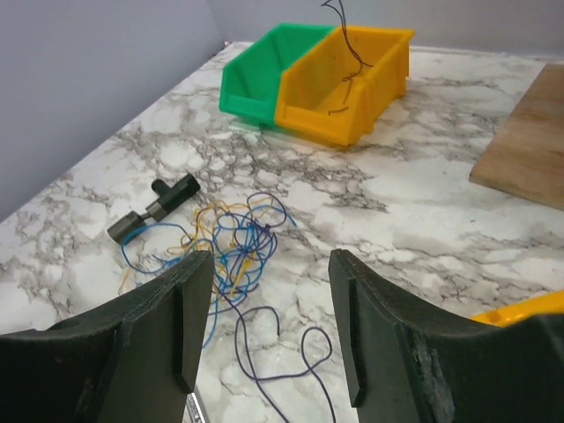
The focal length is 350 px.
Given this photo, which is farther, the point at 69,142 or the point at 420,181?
the point at 69,142

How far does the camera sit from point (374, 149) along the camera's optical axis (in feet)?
1.433

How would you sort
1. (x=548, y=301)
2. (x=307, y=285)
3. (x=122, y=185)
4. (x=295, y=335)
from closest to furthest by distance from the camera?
(x=548, y=301) → (x=295, y=335) → (x=307, y=285) → (x=122, y=185)

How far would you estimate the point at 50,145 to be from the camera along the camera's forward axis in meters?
0.641

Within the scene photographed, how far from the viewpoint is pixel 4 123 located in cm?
58.0

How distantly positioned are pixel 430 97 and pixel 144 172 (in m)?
0.441

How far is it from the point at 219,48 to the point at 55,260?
2.090 feet

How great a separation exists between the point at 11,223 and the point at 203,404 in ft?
1.586

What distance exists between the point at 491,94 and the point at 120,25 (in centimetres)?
66.8

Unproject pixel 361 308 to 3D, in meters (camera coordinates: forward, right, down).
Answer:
(0.095, 0.021, 0.026)

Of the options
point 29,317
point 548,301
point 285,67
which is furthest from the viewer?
point 285,67

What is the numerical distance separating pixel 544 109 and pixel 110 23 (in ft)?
2.381

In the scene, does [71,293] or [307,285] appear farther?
[71,293]

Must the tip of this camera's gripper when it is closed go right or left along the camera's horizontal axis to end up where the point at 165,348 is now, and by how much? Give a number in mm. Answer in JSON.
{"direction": "left", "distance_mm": 26}

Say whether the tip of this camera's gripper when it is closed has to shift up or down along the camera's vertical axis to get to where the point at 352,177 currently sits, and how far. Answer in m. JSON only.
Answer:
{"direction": "up", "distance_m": 0.062}

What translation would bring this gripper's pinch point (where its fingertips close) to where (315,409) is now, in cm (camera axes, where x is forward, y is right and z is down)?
(11.5, 3.0, 13.1)

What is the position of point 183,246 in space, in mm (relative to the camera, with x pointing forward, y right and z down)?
(416, -121, 40)

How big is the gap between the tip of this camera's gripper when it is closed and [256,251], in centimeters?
23.0

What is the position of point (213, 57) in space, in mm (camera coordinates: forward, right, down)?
(781, -160, -353)

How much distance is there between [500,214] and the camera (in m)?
0.329

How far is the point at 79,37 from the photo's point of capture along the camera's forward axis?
62.5 cm

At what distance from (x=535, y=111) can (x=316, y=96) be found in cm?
27.6

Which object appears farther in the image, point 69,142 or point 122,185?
point 69,142

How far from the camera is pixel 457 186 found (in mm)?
365

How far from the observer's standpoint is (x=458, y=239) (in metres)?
0.324

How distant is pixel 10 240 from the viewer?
0.526 m

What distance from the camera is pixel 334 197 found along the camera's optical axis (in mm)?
402
